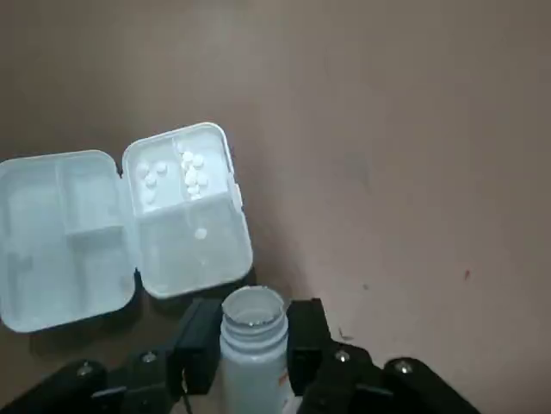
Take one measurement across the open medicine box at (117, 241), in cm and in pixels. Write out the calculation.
Real size ≈ 10.3 cm
Edges: (101, 151), (129, 300)
Size in the image = √((129 - 101)² + (300 - 151)²) = 152 px
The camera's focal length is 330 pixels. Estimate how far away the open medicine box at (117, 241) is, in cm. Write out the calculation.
Distance = focal length · real size / size in the image = 330 · 10.3 / 152 = 22.4 cm
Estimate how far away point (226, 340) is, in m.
0.12
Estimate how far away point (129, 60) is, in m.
0.26
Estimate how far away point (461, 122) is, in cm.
26.9
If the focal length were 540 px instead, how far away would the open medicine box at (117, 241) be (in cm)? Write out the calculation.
Distance = focal length · real size / size in the image = 540 · 10.3 / 152 = 36.6 cm
